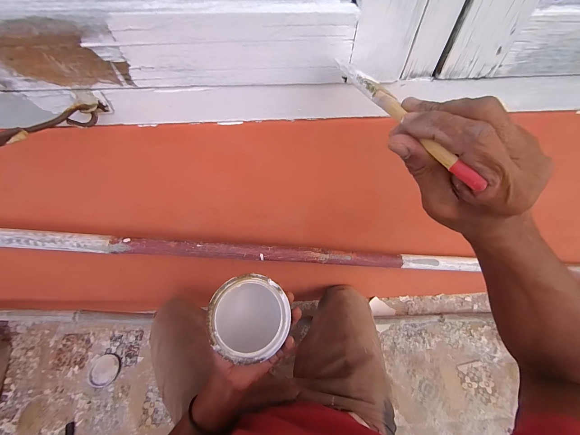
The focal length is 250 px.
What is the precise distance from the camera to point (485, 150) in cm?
14.9

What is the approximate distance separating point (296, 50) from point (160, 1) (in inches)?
4.95

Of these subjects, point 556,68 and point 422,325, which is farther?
point 422,325

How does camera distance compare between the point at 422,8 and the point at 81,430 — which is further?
the point at 81,430

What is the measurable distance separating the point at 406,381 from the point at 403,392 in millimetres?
36

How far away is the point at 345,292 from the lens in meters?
0.759

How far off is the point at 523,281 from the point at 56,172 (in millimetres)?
836

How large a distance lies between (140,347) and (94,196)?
510 mm

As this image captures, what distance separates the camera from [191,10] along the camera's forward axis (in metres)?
0.226

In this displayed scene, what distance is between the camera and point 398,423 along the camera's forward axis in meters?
0.729

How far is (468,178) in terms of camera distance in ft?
0.534

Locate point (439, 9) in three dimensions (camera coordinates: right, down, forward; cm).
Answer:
(13.9, -19.3, 23.6)

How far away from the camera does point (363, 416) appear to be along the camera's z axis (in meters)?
0.486

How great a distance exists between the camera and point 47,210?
628 millimetres

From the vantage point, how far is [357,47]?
9.92 inches

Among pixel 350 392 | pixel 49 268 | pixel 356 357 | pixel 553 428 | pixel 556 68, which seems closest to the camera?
pixel 553 428

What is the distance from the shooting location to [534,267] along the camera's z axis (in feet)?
0.745

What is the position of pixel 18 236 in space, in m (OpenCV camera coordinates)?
(-0.447, 0.031, 0.418)

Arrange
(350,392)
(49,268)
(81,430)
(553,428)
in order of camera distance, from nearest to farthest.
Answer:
1. (553,428)
2. (350,392)
3. (81,430)
4. (49,268)

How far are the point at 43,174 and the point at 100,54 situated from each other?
48.1 cm

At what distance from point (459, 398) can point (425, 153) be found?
0.928 metres

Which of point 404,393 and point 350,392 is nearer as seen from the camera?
point 350,392

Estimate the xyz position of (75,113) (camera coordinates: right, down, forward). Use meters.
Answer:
(-0.228, -0.111, 0.271)
